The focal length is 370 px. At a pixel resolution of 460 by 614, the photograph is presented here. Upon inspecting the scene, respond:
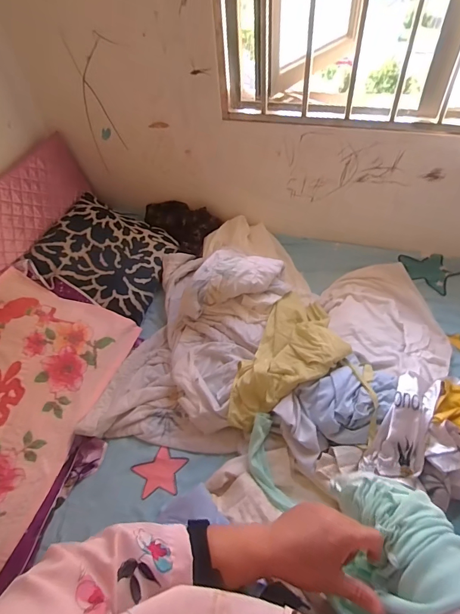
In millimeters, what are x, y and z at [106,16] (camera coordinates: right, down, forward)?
(-358, -844, 1082)

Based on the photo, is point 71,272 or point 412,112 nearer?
point 412,112

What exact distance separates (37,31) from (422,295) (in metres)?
1.597

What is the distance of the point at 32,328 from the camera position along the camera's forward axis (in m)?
1.109

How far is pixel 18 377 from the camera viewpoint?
1.017 m

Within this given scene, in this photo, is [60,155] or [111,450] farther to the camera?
[60,155]

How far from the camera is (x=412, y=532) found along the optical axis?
1.275ft

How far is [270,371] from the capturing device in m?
0.956

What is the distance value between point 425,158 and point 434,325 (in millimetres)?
493

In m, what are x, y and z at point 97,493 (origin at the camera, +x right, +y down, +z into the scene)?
(-0.341, 0.478, 0.955)

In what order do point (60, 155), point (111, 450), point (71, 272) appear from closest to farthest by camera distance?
point (111, 450) → point (71, 272) → point (60, 155)

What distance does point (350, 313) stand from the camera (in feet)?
3.776

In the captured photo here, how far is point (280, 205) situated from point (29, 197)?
0.895 m

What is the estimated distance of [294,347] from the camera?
1.027 metres

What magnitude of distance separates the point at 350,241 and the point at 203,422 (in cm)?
82.9

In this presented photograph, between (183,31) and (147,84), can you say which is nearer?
(183,31)

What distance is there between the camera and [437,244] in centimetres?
126.4

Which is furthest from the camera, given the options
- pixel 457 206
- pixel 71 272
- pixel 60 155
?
pixel 60 155

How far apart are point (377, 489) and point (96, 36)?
1389mm

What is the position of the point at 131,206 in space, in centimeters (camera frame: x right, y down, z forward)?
(-43.9, -44.7, 165.4)

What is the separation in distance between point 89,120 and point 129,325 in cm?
78.6

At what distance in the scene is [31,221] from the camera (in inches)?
52.36

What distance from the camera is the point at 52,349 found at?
1.092 meters
